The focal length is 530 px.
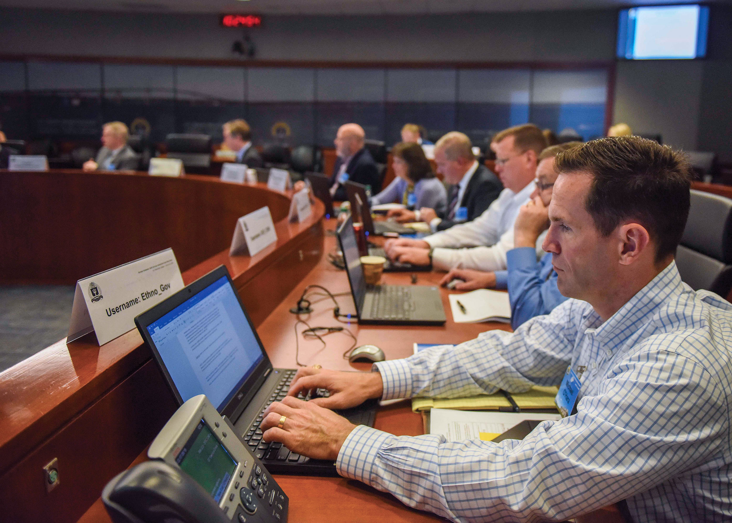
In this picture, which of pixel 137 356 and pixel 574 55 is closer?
pixel 137 356

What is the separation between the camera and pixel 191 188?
4.05 metres

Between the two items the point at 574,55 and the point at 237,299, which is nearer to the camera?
the point at 237,299

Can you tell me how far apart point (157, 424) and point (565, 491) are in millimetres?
669

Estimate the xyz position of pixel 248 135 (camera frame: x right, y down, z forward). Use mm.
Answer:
(-1240, -1330, 5562)

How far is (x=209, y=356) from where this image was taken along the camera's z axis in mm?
932

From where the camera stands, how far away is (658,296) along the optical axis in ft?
2.84

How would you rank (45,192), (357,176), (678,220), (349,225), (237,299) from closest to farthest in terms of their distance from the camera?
1. (678,220)
2. (237,299)
3. (349,225)
4. (45,192)
5. (357,176)

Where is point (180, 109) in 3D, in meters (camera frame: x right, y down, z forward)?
(-3.06, -2.50, 8.65)

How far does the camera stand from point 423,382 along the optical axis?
115 cm

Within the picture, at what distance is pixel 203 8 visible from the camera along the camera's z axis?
7965 millimetres

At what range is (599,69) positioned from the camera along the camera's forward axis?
309 inches

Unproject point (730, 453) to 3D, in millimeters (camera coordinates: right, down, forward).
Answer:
(521, 275, 752)

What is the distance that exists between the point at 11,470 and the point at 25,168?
14.3ft

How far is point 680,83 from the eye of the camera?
757 cm

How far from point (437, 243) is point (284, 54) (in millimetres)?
6783

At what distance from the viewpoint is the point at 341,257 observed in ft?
7.95

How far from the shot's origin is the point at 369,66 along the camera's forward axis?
8336 millimetres

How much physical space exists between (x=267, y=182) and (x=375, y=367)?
307cm

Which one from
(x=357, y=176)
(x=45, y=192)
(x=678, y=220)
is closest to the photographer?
(x=678, y=220)

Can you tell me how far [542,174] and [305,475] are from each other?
1382mm

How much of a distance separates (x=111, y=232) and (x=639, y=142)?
4.11 m

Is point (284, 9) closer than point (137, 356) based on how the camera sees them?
No
